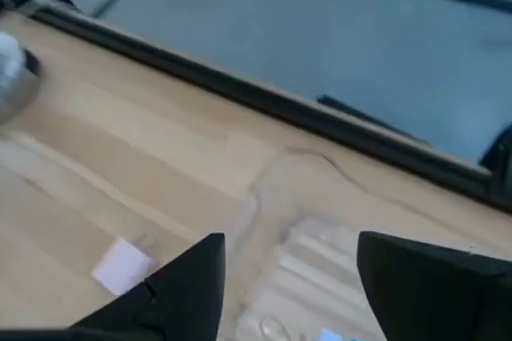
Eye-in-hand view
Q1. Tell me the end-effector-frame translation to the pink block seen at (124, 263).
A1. Left: 13.4 cm, then down: 13.2 cm, then forward: 20.4 cm

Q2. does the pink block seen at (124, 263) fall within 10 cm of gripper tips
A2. No

